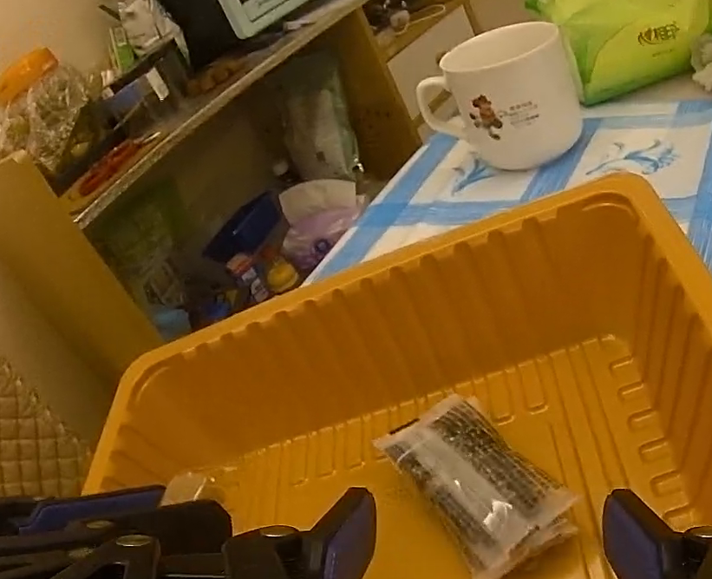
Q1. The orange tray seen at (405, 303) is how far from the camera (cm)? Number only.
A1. 29.0

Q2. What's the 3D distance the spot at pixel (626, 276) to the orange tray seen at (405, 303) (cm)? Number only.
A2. 9.8

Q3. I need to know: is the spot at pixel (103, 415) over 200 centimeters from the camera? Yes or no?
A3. No.

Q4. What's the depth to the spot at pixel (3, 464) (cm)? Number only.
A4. 80.1

